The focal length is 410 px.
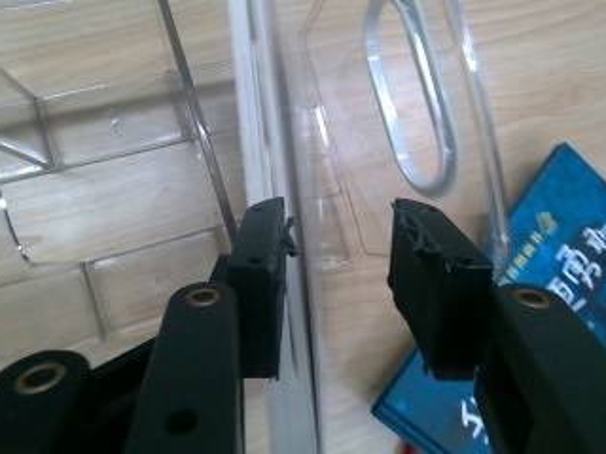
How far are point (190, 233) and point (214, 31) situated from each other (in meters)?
0.127

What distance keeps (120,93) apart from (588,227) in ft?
1.021

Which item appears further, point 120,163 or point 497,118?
point 497,118

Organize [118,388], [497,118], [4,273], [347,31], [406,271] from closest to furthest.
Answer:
1. [118,388]
2. [406,271]
3. [4,273]
4. [347,31]
5. [497,118]

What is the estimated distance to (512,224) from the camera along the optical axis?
26.3cm

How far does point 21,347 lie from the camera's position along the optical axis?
8.93 inches

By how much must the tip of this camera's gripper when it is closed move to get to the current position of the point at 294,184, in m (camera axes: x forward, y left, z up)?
(0.016, 0.012, 0.015)

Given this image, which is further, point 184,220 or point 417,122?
point 417,122

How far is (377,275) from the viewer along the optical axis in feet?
0.895

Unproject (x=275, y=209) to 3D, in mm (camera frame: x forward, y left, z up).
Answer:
(102, 7, 4)

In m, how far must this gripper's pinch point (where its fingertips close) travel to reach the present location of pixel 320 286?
0.157

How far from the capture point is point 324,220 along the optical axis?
26.6cm

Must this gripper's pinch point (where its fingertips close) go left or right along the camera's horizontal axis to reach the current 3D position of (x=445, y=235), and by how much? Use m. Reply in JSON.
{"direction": "right", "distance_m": 0.022}

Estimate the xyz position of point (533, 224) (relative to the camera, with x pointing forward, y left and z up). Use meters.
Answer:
(0.266, -0.149, 0.002)

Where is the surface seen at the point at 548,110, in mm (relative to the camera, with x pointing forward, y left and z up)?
(306, -183, 87)

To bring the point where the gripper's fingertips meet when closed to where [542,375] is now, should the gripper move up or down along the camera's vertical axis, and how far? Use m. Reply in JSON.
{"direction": "down", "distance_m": 0.018}

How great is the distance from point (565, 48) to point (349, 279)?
0.243 meters

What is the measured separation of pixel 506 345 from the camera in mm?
68

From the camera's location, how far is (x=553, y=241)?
26.9cm

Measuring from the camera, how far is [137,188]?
24.2 cm

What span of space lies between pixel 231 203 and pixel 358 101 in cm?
10.8

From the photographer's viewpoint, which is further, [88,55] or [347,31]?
[347,31]

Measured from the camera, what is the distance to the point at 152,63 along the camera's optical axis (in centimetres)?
24.6

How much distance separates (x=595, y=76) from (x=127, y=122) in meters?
0.342

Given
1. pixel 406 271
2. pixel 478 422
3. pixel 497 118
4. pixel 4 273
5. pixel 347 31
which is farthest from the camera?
pixel 497 118

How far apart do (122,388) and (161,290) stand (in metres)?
0.183

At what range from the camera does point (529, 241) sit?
0.265 metres
